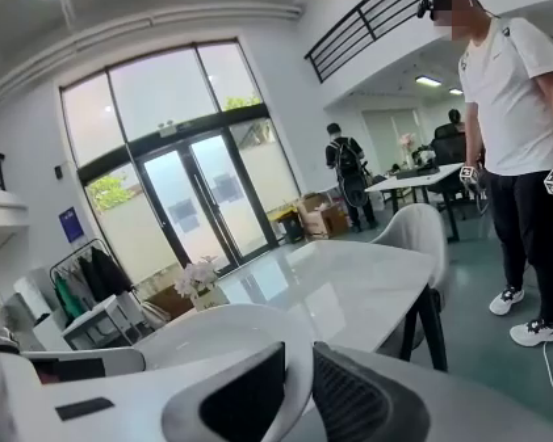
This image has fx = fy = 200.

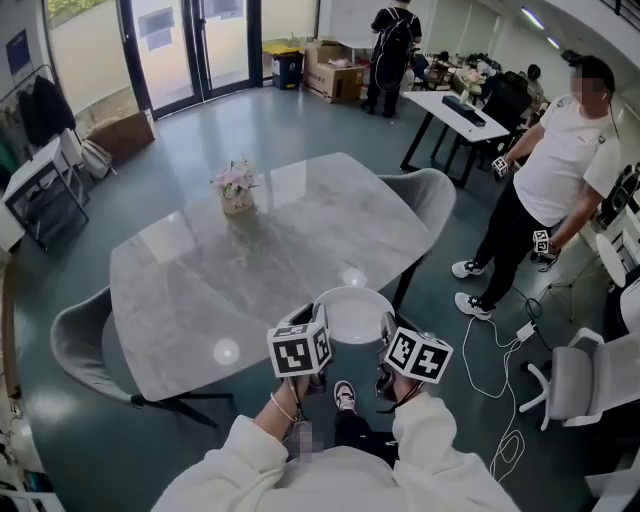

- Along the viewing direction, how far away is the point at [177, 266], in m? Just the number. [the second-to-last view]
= 3.05
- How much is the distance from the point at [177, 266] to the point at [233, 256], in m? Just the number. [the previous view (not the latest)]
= 0.93
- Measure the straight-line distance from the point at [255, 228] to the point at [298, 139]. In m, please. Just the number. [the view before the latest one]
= 1.90
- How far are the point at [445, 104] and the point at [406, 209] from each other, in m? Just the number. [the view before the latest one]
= 6.87
